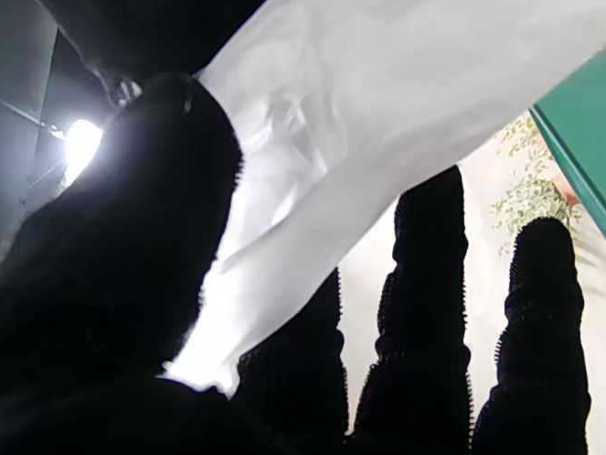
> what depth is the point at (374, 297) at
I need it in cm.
87.3 cm
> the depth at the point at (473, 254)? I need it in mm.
779 mm
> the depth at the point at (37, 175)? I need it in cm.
303.8 cm
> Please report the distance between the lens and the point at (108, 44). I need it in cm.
16.5 cm
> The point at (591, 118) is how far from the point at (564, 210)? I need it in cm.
42.3 cm
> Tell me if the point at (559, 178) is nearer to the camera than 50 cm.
no
